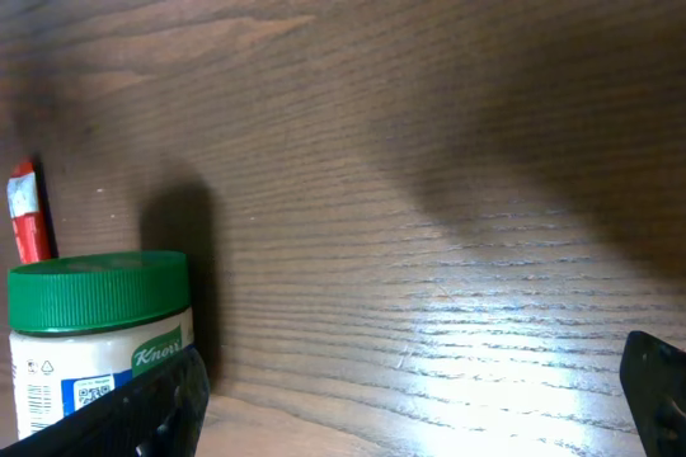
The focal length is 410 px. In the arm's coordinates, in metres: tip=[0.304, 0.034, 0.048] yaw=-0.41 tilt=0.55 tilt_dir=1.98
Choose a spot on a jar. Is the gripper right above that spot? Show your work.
Jar: pixel (99, 311)
Spot straight below the gripper: (472, 313)
Error right in the image ≈ -0.137 m
Error up in the image ≈ -0.004 m
Image right, in the arm's axes = (cos(yaw), sin(yaw)) = (cos(-0.41), sin(-0.41)) = (0.917, -0.399)
Image up, in the arm's axes = (-sin(yaw), cos(yaw)) = (0.399, 0.917)
Move = error right × image right + error up × image up = -0.137 × (0.917, -0.399) + (-0.004) × (0.399, 0.917) = (-0.127, 0.051) m
Goal = tip + move = (0.304, 0.034) + (-0.127, 0.051) = (0.177, 0.085) m
Length of the move = √((-0.127)² + 0.051²) = 0.137 m
Lined up (within 0.02 m)? 0.137 ≥ 0.02, so no
